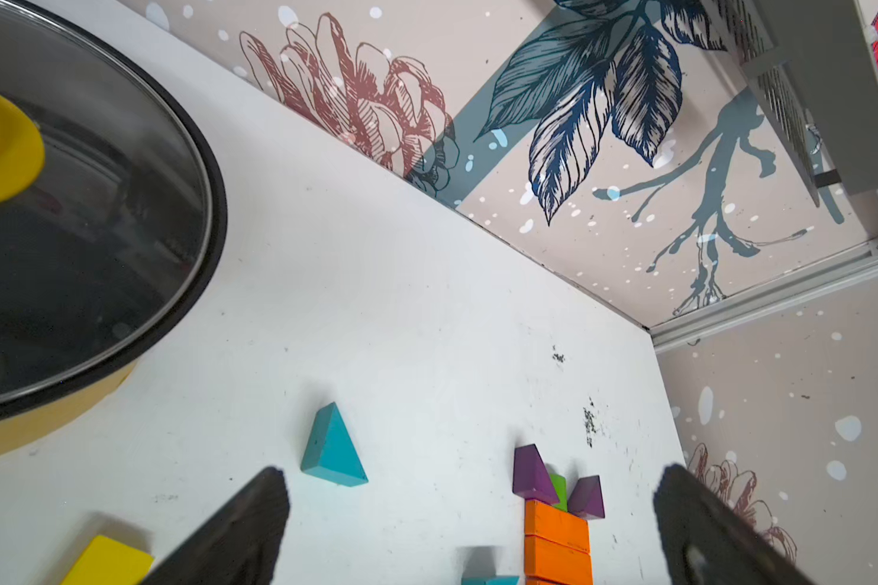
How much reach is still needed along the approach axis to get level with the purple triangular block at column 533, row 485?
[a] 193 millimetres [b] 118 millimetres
[a] 193 millimetres
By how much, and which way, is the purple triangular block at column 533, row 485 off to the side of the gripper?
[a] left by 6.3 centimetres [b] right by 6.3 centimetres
[b] right by 6.3 centimetres
